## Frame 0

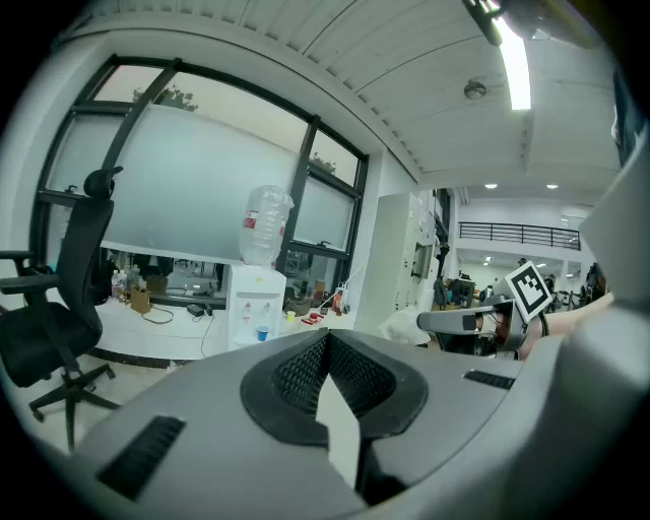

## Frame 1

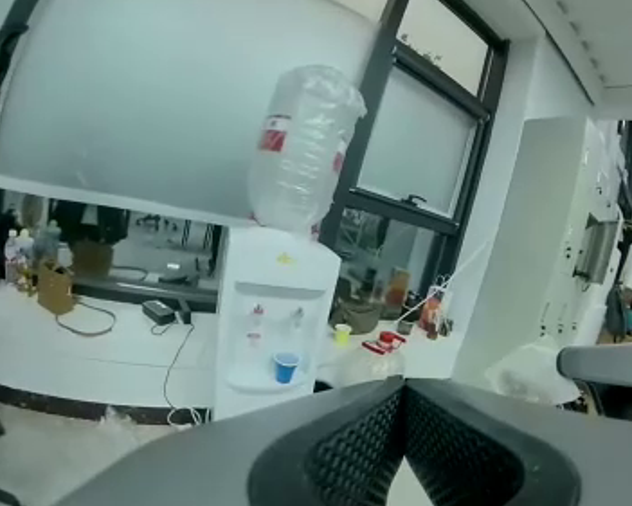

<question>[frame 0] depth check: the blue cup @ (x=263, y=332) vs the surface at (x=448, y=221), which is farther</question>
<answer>The surface at (x=448, y=221) is further.</answer>
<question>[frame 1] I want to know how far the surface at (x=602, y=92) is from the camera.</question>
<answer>It's about 1.53 metres away.</answer>
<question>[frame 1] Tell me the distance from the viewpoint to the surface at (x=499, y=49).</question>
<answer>Approximately 1.51 metres.</answer>
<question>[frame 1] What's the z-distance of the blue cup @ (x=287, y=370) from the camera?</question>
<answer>I'd say 0.77 metres.</answer>
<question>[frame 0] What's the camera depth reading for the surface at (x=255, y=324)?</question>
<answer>Roughly 0.82 metres from the viewpoint.</answer>
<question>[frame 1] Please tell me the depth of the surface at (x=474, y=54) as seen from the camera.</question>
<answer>About 1.50 metres from the camera.</answer>
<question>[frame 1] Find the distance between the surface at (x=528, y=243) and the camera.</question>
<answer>The surface at (x=528, y=243) sits about 1.20 metres away.</answer>
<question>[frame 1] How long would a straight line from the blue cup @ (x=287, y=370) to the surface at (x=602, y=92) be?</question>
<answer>approx 3.63 metres</answer>
